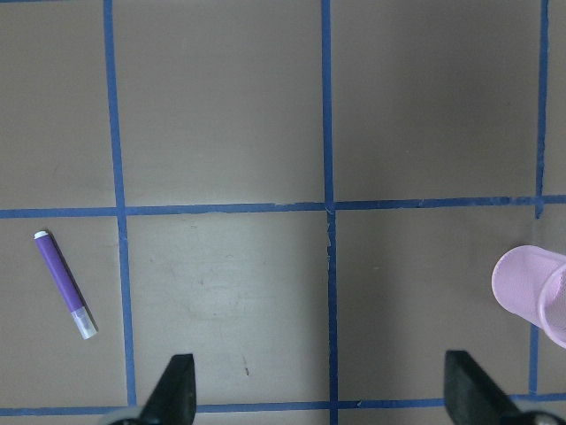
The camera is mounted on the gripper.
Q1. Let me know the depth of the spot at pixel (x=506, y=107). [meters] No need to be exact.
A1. About 0.46 meters

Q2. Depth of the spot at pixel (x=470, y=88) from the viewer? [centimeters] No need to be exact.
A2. About 46 centimeters

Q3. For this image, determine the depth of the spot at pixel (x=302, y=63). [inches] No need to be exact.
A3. About 18 inches

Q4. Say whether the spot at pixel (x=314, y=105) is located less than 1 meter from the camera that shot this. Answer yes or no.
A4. Yes

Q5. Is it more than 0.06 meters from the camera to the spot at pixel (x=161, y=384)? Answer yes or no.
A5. Yes

